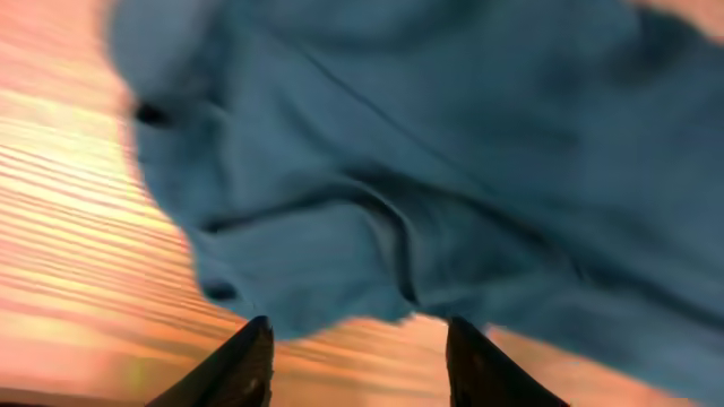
Prompt: How far should the end effector advance along its axis to be level with the blue garment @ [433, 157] in centimeters?
Response: About 12.6 centimetres along the axis.

Prompt: The blue garment is to the right of the end effector, true?
Response: yes

Prompt: How far vertically does the blue garment sit from the gripper's forward line, in the gripper's own frame in centimeters?
Response: Approximately 0.5 centimetres up.

